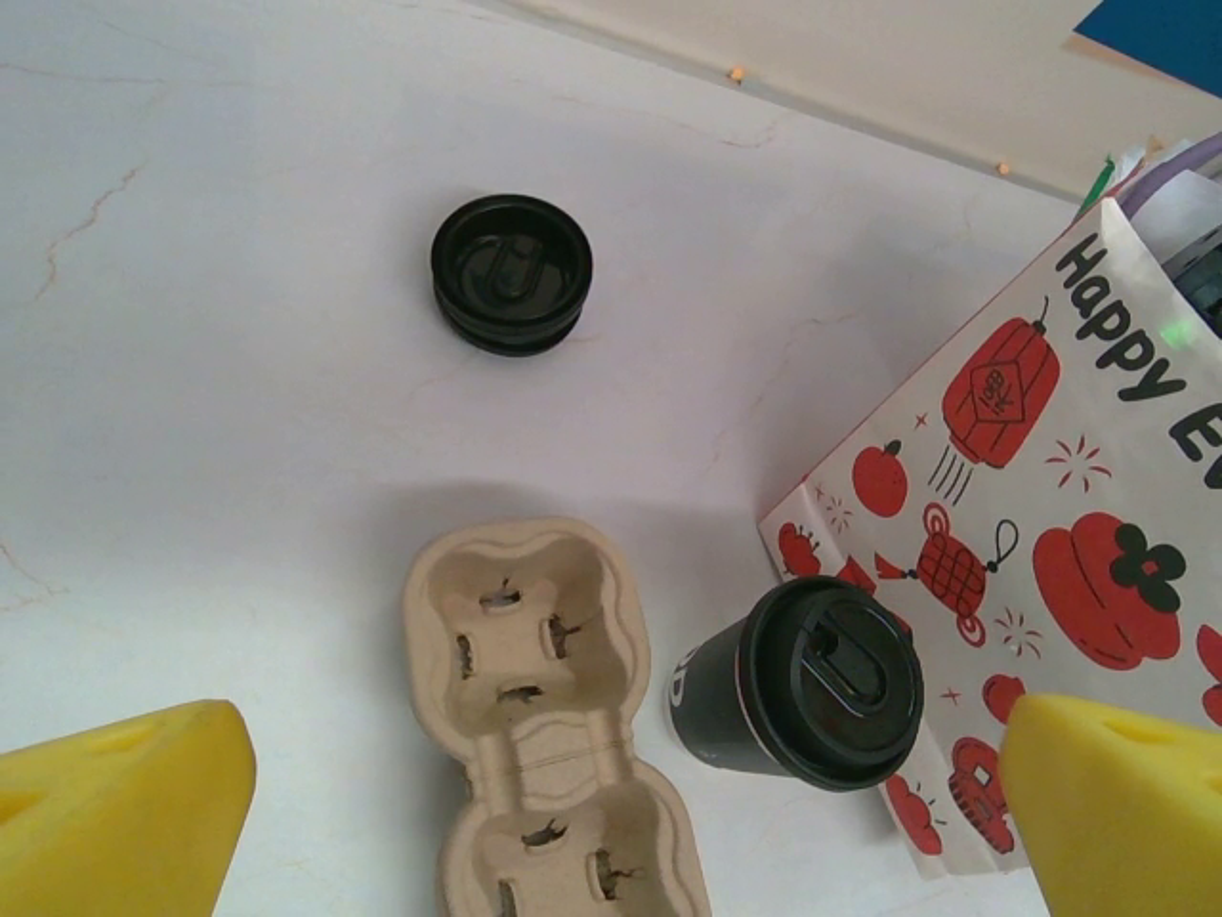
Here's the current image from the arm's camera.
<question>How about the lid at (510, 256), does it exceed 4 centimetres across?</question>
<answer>Yes.</answer>
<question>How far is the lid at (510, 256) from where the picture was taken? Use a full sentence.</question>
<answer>The lid at (510, 256) appears at a camera distance of 43.8 centimetres.</answer>
